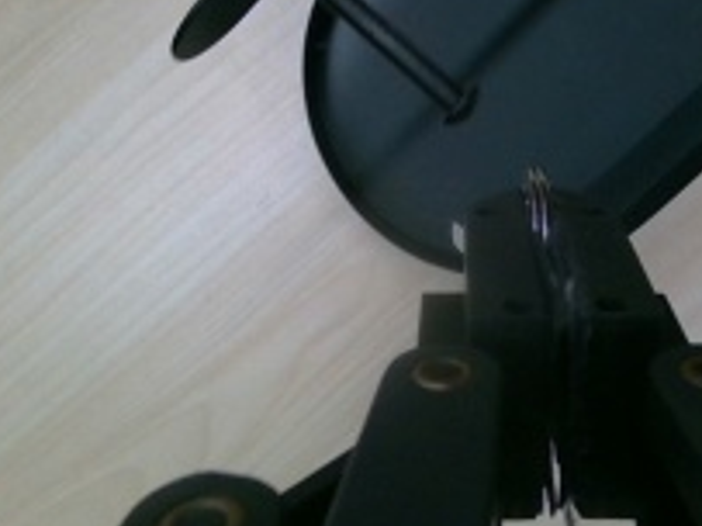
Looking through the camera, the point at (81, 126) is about 32cm away.
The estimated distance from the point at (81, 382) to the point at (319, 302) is 11cm.
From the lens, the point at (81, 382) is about 34cm away.
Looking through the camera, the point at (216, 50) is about 31cm away.
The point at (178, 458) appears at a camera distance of 34cm.
